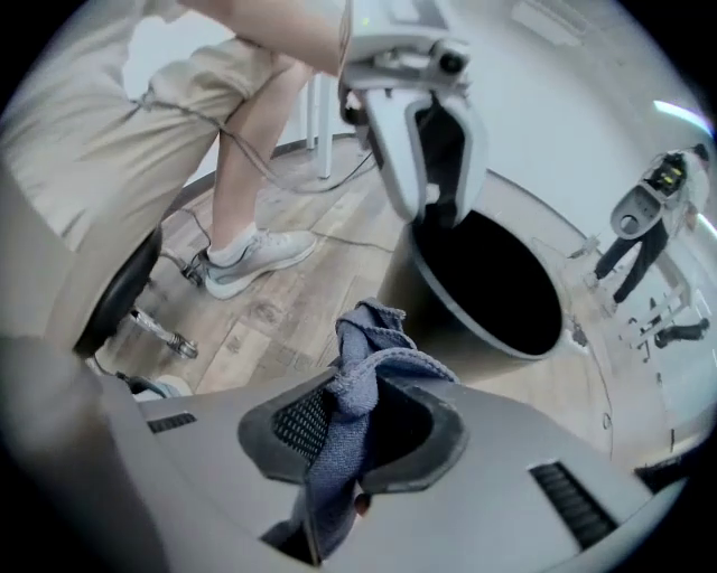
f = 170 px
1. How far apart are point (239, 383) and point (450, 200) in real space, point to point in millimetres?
Measured point to point, point (239, 383) and point (450, 200) are 406 millimeters apart.
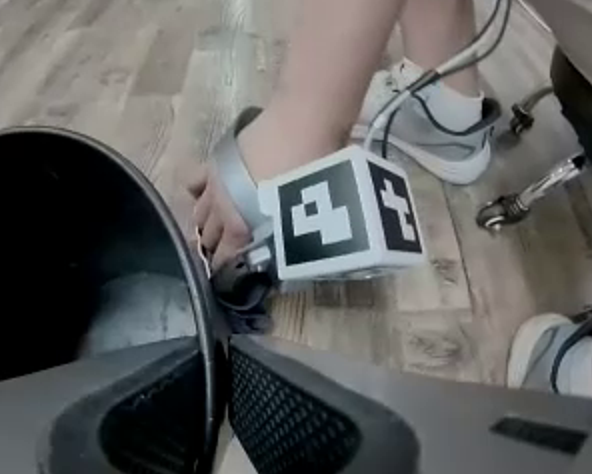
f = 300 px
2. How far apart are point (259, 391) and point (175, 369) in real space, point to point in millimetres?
Measured point to point, point (259, 391) and point (175, 369) are 27 millimeters apart.
